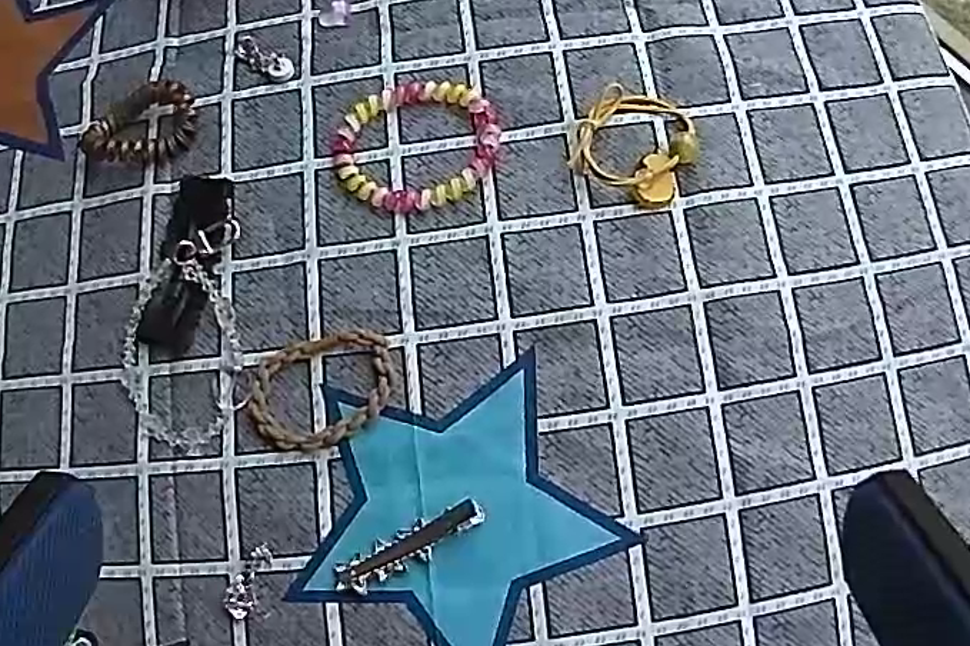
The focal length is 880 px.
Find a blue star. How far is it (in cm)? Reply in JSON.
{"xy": [407, 465], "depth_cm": 34.2}
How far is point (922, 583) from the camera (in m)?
0.083
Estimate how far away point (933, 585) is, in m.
0.080
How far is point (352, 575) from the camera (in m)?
0.320
